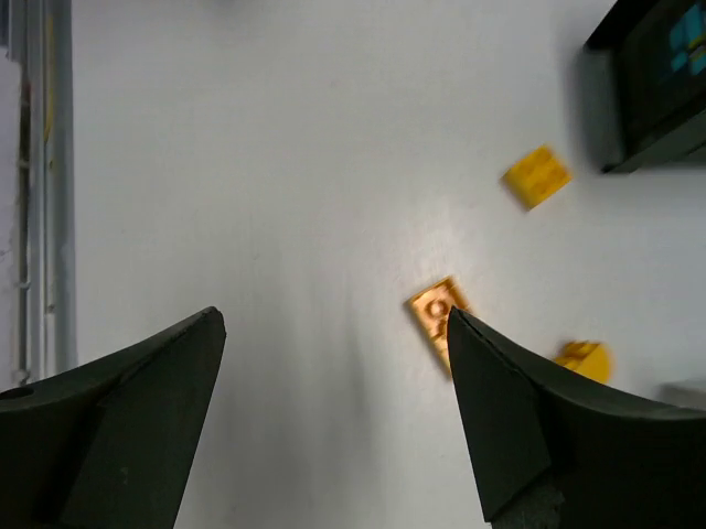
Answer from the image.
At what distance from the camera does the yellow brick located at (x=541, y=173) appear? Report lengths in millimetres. 295 millimetres.
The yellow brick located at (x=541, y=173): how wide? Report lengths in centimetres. 3.6 centimetres.
